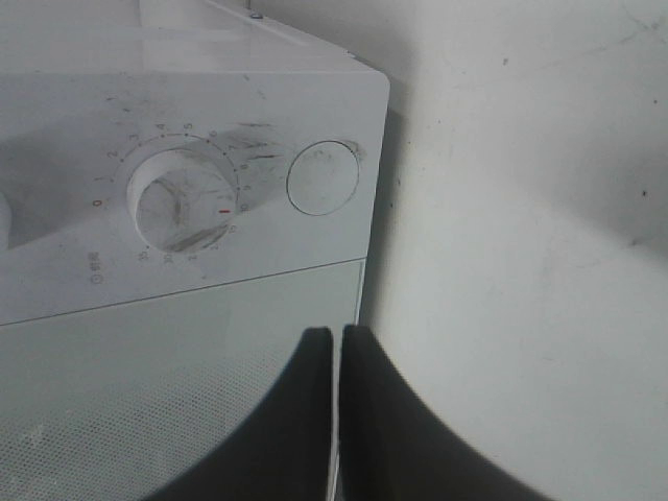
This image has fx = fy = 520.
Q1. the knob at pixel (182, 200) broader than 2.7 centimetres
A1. Yes.

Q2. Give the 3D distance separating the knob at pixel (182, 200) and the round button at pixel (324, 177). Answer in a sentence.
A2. Measured in 3D, the distance from the knob at pixel (182, 200) to the round button at pixel (324, 177) is 6.7 centimetres.

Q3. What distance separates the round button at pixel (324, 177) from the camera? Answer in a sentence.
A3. From the viewpoint of this photo, the round button at pixel (324, 177) is 23.1 centimetres away.

